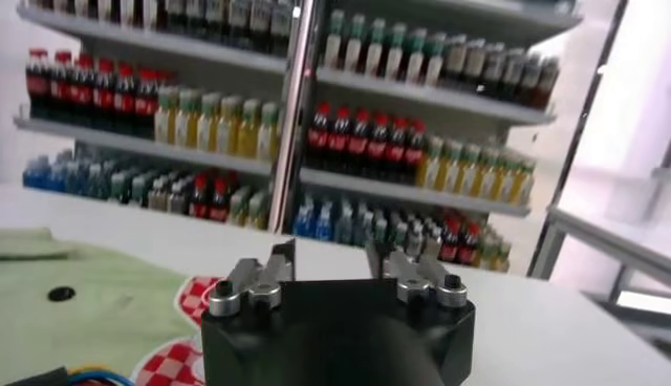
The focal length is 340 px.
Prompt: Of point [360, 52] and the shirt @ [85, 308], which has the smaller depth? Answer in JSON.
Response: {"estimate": "shirt @ [85, 308]"}

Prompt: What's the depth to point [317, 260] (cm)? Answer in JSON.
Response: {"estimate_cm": 41}

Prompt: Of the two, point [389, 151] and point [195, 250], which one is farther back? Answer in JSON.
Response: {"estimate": "point [389, 151]"}

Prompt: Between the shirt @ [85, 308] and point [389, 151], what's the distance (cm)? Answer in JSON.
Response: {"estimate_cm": 109}

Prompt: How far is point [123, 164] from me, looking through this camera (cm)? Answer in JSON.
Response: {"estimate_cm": 136}

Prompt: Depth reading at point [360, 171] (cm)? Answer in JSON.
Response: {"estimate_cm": 128}

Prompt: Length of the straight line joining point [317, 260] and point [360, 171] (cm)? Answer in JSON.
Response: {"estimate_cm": 89}

